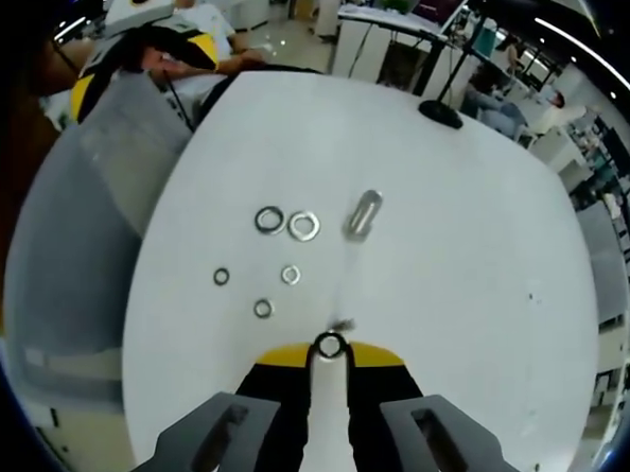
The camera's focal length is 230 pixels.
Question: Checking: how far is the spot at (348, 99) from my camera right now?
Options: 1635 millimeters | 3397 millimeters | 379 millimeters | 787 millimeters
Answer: 379 millimeters

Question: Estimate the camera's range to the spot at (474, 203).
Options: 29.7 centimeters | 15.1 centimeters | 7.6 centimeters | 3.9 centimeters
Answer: 29.7 centimeters

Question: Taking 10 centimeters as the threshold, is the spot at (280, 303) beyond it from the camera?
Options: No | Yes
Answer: Yes

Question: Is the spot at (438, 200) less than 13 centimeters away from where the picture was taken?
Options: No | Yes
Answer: No

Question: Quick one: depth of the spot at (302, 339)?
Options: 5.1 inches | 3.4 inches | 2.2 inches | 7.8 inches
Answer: 7.8 inches

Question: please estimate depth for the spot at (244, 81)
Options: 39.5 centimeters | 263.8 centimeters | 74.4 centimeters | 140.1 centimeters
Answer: 39.5 centimeters

